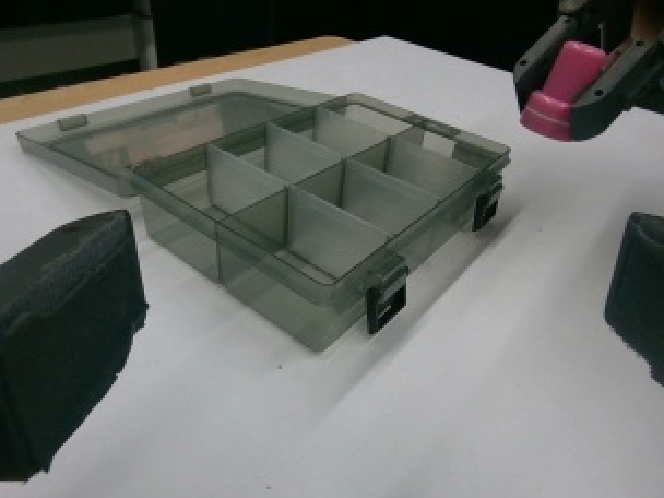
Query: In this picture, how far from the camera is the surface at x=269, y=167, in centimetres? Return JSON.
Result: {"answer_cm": 30.6}
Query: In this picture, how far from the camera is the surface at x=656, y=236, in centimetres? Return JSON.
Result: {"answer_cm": 7.5}
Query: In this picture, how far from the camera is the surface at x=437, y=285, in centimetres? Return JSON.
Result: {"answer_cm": 25.4}
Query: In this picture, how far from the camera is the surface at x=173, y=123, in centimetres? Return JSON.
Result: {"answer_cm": 37.8}
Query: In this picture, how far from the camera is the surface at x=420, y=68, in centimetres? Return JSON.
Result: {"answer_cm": 58.2}
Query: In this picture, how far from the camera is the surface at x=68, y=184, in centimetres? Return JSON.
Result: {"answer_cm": 29.7}
